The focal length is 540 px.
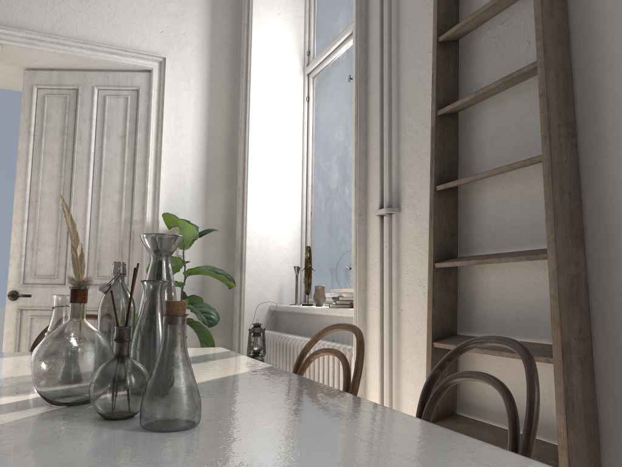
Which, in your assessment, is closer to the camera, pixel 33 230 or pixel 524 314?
pixel 524 314

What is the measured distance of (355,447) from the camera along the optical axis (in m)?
0.80

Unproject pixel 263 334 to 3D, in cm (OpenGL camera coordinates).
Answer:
(-28, -57, -321)

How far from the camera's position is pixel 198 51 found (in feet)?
14.9

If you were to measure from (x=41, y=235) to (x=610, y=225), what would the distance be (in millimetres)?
4083

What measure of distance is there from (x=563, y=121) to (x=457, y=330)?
756 millimetres

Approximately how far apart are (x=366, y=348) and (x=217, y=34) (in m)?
3.33

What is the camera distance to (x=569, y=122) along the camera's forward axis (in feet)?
4.59

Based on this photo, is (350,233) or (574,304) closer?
(574,304)

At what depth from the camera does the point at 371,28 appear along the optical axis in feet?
8.16

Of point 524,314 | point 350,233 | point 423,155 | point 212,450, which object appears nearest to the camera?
point 212,450

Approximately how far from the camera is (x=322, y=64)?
423 centimetres

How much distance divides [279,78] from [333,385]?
8.58ft

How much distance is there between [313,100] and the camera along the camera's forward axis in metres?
4.41

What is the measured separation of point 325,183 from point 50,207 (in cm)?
219

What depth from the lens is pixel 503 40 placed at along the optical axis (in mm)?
1685

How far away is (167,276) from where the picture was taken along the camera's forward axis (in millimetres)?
1433

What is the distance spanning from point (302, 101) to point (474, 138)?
2.87 metres

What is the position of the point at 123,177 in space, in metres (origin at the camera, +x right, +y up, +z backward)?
(-1.50, 0.48, -4.29)

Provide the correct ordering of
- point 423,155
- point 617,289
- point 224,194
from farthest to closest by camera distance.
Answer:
1. point 224,194
2. point 423,155
3. point 617,289

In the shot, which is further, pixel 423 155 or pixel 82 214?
pixel 82 214

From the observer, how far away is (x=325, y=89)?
13.7 feet

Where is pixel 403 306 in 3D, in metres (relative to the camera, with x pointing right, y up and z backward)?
(0.36, -0.27, -2.11)
